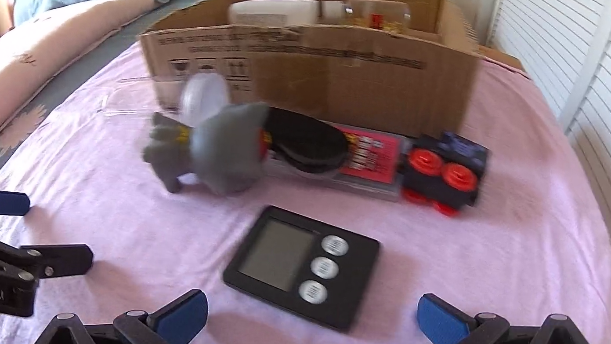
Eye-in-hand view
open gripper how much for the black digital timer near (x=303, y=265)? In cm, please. Approx. 6.7 cm
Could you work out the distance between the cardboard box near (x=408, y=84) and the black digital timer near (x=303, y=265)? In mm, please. Approx. 132 mm
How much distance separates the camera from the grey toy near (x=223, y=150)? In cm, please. Approx. 17.3 cm
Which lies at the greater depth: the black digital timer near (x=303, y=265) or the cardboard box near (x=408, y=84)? The cardboard box
